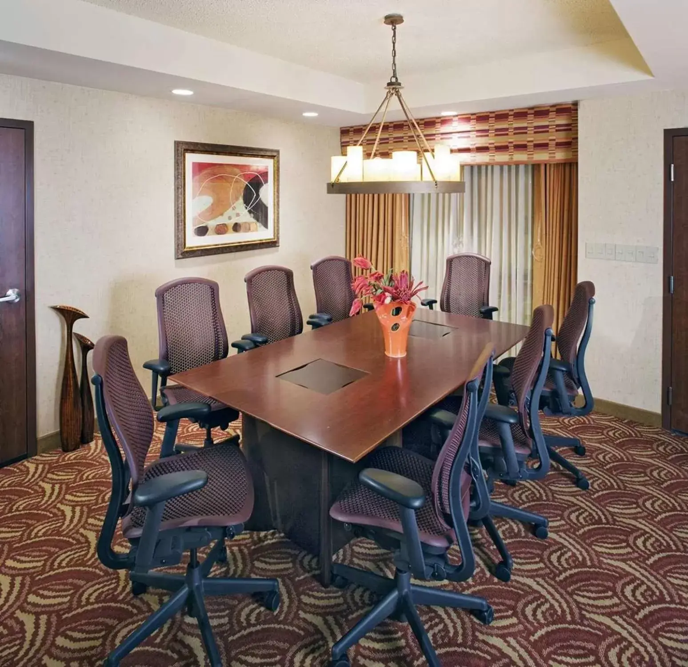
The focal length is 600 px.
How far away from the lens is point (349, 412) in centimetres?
249

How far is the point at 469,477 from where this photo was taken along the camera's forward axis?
7.18 ft

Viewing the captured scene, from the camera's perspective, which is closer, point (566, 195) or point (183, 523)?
point (183, 523)

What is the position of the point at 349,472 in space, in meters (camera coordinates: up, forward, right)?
(-0.62, 2.72, 0.02)

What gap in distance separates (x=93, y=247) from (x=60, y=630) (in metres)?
2.45

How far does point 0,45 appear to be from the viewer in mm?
2779

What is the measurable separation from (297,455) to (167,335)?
4.14 ft

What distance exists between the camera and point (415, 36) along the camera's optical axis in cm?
355

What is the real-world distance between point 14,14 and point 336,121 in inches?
120

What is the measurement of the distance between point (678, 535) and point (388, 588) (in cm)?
156

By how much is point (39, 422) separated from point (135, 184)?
1.69 meters

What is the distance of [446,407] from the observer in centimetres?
319

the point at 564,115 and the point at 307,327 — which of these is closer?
the point at 564,115

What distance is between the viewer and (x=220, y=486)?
2.29 meters

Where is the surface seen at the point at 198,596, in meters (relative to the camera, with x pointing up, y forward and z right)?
(-0.97, 2.23, -0.54)

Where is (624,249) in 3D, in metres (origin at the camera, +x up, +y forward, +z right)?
(0.59, 4.22, 1.96)

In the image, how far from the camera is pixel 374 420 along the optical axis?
2.39 m

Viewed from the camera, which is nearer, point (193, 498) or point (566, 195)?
point (193, 498)

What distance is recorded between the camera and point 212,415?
2992 millimetres

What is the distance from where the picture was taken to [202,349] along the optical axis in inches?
144

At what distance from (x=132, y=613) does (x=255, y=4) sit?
282cm

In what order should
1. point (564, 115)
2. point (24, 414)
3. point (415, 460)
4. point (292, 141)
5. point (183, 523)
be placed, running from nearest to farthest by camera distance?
point (183, 523)
point (415, 460)
point (24, 414)
point (564, 115)
point (292, 141)

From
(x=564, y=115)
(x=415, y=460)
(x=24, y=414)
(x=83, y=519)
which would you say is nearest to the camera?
(x=415, y=460)
